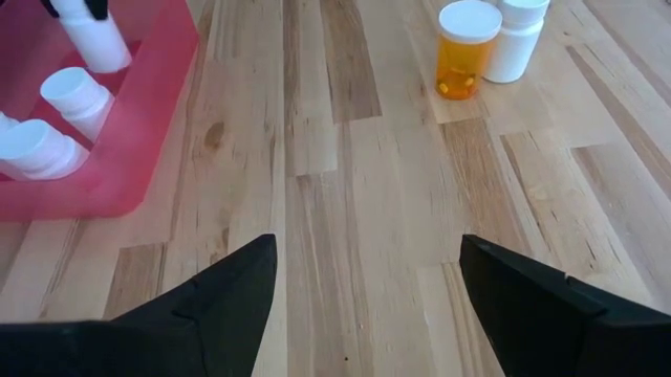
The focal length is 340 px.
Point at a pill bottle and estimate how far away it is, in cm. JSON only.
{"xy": [469, 19], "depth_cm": 25.0}
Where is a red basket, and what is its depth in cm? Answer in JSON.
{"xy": [99, 193], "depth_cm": 24.4}
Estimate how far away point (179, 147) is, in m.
0.310
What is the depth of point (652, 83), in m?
0.280
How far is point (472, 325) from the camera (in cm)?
20.5
